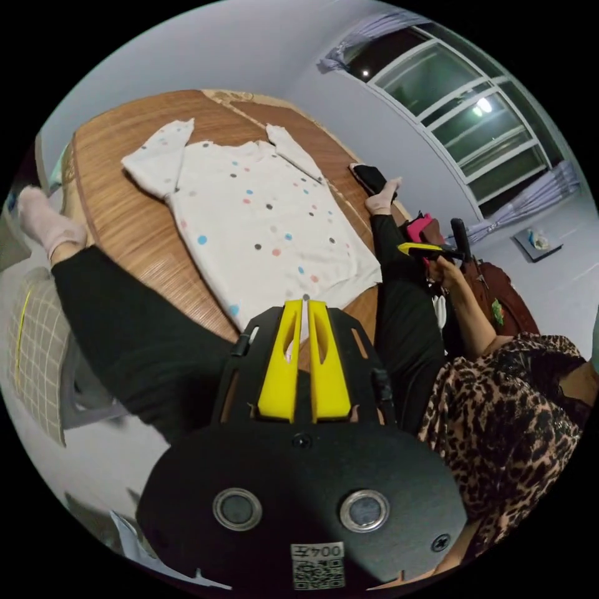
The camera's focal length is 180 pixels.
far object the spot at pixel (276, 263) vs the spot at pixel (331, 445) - The spot at pixel (276, 263)
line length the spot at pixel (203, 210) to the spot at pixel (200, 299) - 22.6 centimeters
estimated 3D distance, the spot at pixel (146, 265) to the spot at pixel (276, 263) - 30.2 centimeters
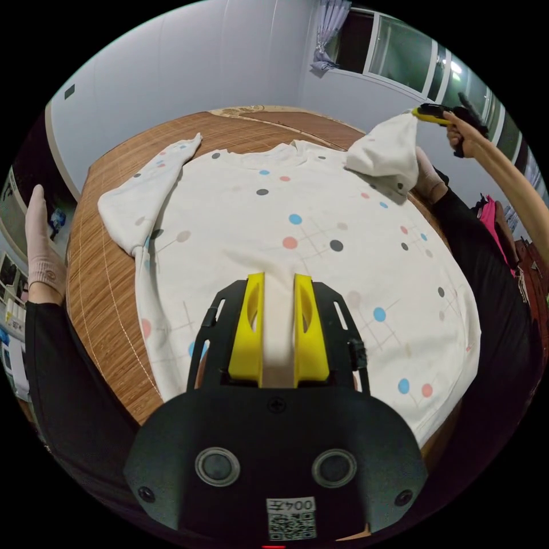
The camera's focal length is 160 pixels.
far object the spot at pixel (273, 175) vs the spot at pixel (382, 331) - The spot at pixel (273, 175)
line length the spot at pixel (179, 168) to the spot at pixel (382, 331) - 49.0 centimeters
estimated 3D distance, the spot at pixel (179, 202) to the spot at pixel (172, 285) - 16.1 centimeters
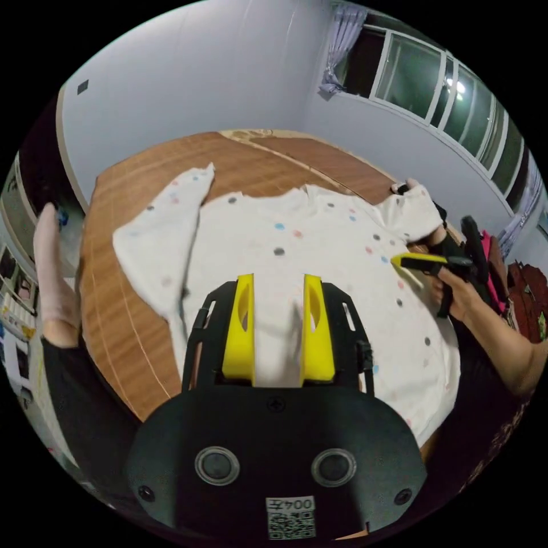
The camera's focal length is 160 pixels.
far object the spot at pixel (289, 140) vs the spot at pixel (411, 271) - The spot at pixel (289, 140)
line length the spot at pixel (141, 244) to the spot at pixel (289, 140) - 114.2 centimeters
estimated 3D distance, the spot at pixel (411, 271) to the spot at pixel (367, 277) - 18.0 centimeters
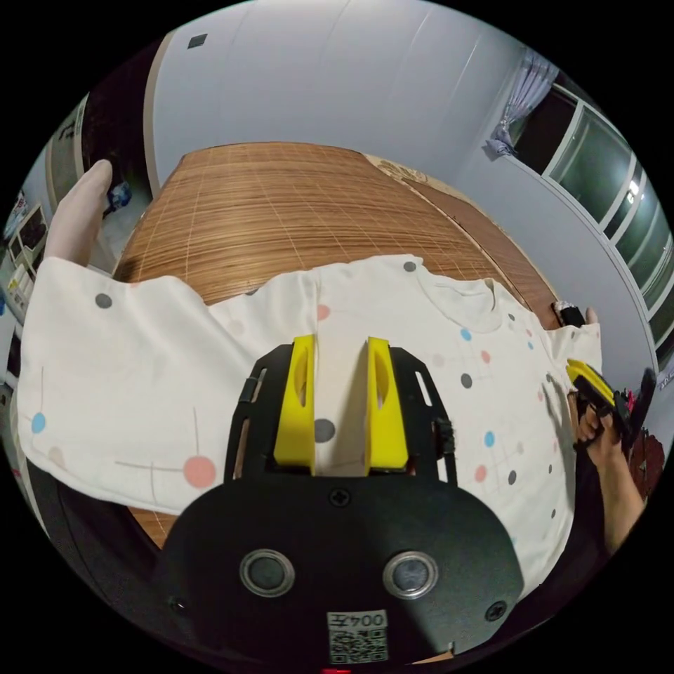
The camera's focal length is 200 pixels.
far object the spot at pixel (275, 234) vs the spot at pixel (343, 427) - The spot at pixel (275, 234)
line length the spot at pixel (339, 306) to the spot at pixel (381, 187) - 59.1 centimeters
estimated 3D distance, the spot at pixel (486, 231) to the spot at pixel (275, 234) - 96.1 centimeters
